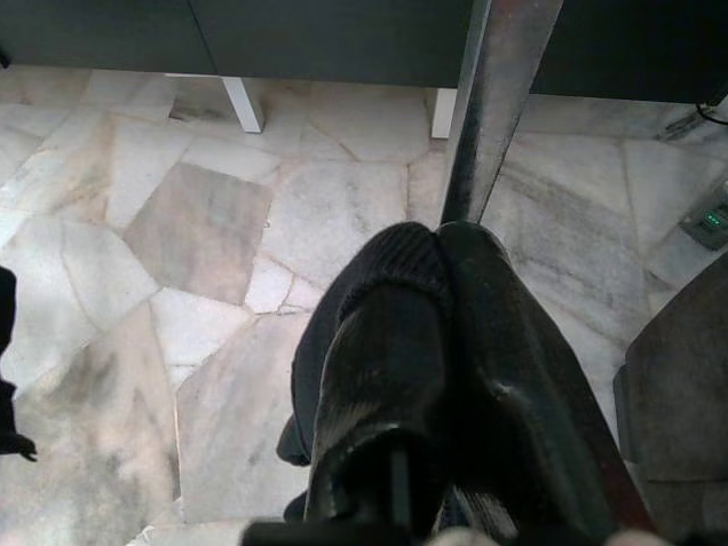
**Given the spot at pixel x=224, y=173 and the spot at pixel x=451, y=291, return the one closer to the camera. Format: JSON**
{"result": "spot at pixel x=451, y=291"}

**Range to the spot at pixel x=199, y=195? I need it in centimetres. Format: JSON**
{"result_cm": 91.7}

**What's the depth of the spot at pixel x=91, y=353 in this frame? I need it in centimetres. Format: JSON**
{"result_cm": 79.7}

